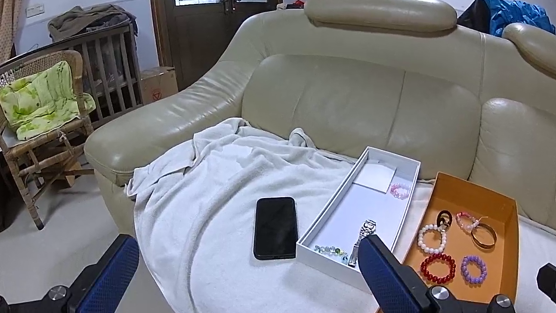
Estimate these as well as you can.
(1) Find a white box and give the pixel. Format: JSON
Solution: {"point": [332, 206]}
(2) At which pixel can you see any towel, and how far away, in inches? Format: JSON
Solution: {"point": [213, 202], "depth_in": 19.4}
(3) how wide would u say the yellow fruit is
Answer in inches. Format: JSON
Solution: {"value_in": null}
